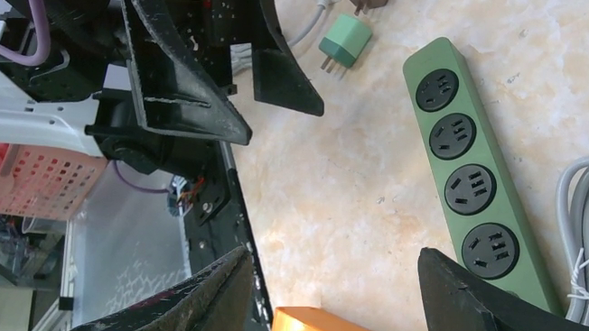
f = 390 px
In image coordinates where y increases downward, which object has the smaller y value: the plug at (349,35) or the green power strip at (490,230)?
The plug
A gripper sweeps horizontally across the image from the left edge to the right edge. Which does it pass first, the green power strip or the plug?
The plug
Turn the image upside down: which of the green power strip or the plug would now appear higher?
The green power strip
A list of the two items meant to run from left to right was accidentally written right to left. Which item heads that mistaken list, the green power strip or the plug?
The green power strip
